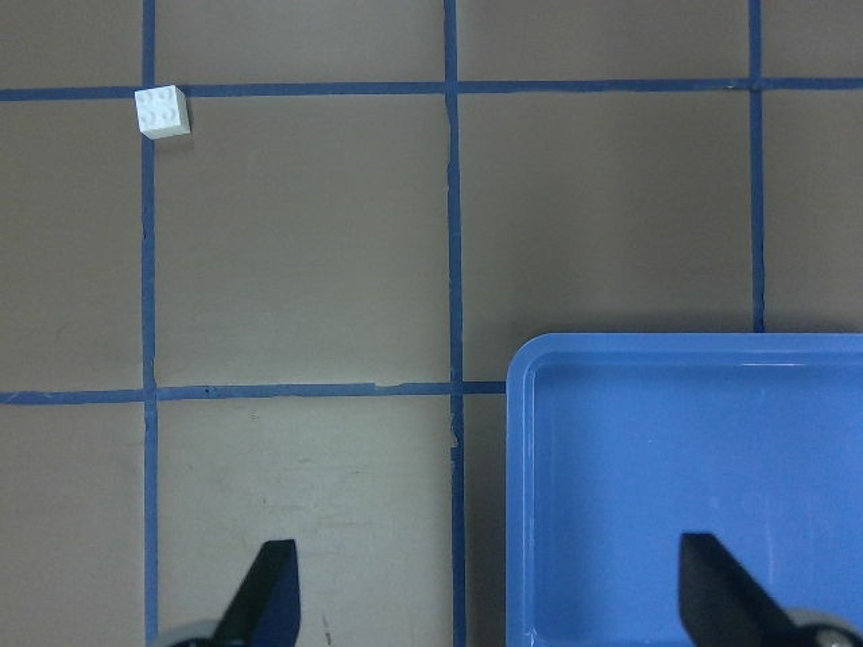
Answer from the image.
Operator: In gripper coordinates, how is the block located at (163, 117) offset from the fingertips? Answer in inches. Leave out the unit. Count right and up and forward as positive.
Robot: [-8.6, 7.0, 13.0]
